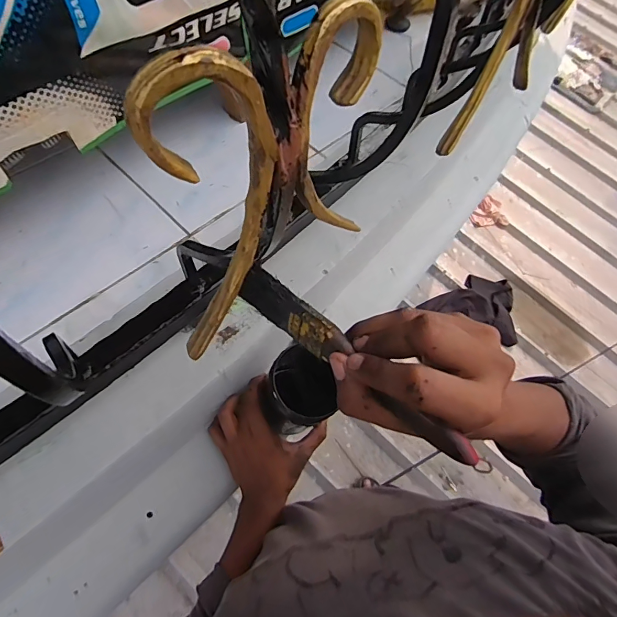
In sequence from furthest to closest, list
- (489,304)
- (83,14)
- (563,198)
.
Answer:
1. (563,198)
2. (489,304)
3. (83,14)

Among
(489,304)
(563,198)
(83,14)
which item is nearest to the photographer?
(83,14)

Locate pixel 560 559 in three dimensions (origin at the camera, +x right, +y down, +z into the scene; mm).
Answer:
(156, 155, 257)

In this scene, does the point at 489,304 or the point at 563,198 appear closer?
the point at 489,304

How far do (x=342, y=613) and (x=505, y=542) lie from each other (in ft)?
0.381

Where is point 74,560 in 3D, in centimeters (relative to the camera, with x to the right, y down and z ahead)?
(-25.5, 27.5, 45.2)

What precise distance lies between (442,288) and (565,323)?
1.970 ft

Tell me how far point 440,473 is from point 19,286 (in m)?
1.456

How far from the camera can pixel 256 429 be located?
0.482m

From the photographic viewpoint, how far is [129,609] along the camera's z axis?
1.182 metres

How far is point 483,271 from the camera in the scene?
1935 mm

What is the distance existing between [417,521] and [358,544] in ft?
0.166

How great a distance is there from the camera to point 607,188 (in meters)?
2.354

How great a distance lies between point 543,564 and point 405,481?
135.6cm

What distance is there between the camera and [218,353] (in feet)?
1.496

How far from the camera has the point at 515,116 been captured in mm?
927

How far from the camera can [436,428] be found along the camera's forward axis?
0.730 feet

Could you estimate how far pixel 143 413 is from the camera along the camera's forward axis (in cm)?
42.0

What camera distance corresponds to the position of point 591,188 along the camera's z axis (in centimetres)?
231.5

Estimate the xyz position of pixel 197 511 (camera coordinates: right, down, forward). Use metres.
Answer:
(-0.145, 0.265, 0.542)

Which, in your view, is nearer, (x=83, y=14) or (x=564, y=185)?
(x=83, y=14)

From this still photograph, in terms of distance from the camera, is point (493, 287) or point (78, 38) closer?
point (78, 38)

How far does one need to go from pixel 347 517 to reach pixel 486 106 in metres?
0.832
